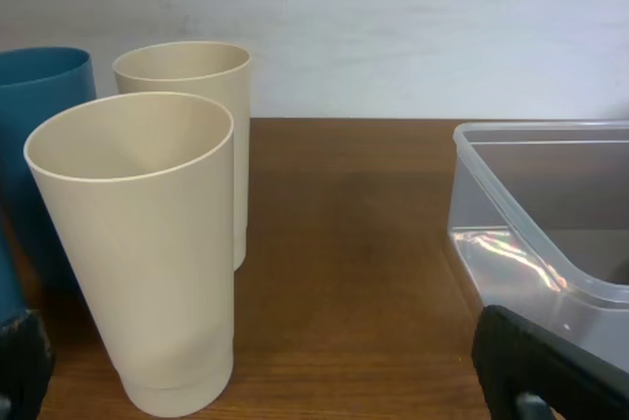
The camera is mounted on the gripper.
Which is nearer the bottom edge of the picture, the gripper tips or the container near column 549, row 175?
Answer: the gripper tips
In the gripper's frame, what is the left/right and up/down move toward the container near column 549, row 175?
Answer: 9.4 in to the right and 3.6 in down
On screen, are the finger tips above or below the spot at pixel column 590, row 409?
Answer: above
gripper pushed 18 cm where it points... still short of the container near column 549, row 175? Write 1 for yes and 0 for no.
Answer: 1
